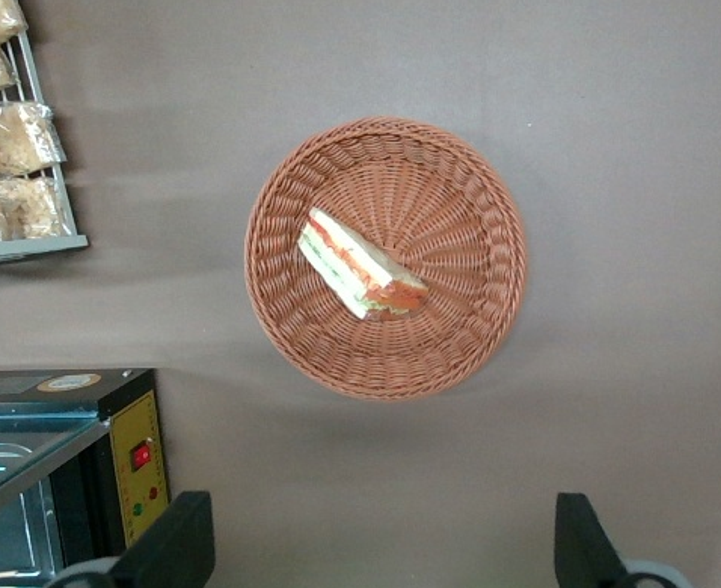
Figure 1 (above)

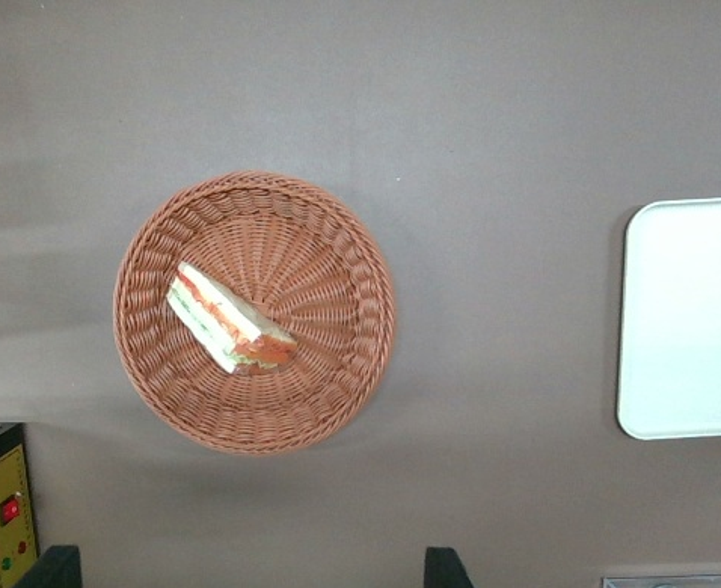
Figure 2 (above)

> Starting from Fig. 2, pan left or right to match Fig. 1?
left
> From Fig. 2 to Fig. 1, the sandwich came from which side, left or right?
left
